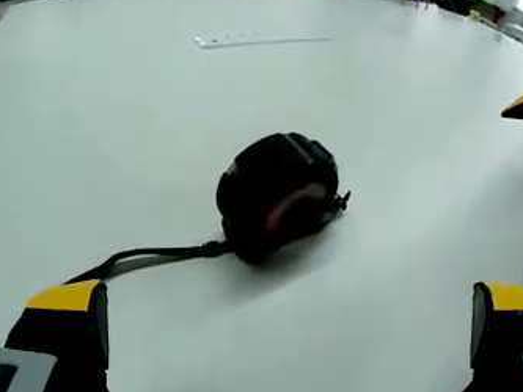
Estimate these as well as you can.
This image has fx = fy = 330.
- In this picture, how far from the camera is the tape measure at x=278, y=195, in centimetres? A rough figure will do.
- 20 cm
- In this picture, how far from the camera is the spot at pixel x=76, y=64, in centimetres? A rough figure will do.
- 44 cm
- In this picture, how far from the camera is the spot at pixel x=239, y=25, in centimetres? A rough figure will do.
- 64 cm
- In this picture, how far from the camera is the spot at pixel x=397, y=13, in centimetres? A rough figure will do.
- 106 cm
- In this picture, how far from the camera is the spot at pixel x=341, y=172, in centimetres? A rough figure will do.
- 33 cm
- In this picture, how far from the camera is the spot at pixel x=419, y=233, in centimetres? A rough figure will do.
- 28 cm
- camera to the spot at pixel x=176, y=278 distance pls
Use centimetres. A rough figure will do.
- 23 cm
- Tell me how far it is between the tape measure at x=278, y=195 and the spot at pixel x=419, y=233. Use centimetres. A rough figure will do.
- 16 cm
